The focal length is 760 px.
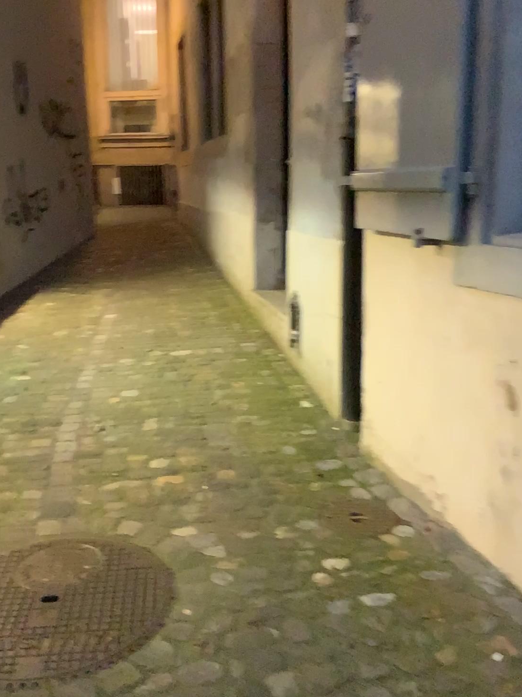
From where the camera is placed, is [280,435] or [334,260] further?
[334,260]

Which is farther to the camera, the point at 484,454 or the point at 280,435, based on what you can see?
the point at 280,435

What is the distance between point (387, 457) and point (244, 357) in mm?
1482

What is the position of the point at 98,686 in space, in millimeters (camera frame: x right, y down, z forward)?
(-389, 806, 1810)

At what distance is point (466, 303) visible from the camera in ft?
7.62

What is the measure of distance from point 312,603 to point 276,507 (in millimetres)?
578

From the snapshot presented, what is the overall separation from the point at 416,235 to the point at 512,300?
1.41ft

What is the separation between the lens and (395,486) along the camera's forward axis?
282 centimetres

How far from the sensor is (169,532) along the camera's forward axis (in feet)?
8.26

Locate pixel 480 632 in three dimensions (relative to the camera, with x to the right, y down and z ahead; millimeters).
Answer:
(566, 733, 1992)

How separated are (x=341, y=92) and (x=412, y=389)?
1.53 meters

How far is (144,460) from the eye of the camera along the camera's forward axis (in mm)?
3029

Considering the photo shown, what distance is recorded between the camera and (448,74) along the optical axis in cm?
220

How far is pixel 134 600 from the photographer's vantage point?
214 centimetres

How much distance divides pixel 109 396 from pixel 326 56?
1869 mm

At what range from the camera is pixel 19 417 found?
342 centimetres

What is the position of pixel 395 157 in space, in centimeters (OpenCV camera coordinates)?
(44, -63, 252)

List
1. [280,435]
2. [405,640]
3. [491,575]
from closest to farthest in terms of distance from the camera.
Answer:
1. [405,640]
2. [491,575]
3. [280,435]

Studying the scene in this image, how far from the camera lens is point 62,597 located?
7.09 ft

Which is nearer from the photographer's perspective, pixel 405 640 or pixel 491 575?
pixel 405 640

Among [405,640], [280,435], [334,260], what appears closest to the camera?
[405,640]

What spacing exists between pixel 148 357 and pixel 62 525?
5.79 ft

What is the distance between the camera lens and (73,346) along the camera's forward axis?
4419 millimetres
